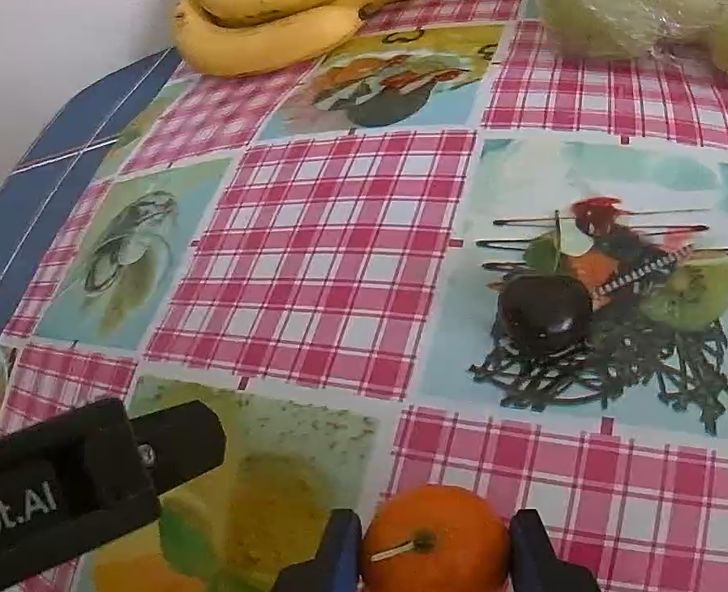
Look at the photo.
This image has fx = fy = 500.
### How far does the surface at (357, 21) lie from the point of view of this shot?
27.6 centimetres

### Estimate depth: the surface at (268, 15).
28.6 centimetres

### Which is nearer to us in this shot, the surface at (508, 555) or the surface at (533, 447)?
The surface at (508, 555)

### Give me the depth of the surface at (635, 386).
12.4 centimetres

### In this image, is the surface at (615, 220) over 30 centimetres away from the camera? Yes or no?
No

### Estimate depth: the surface at (713, 49).
17.1 centimetres

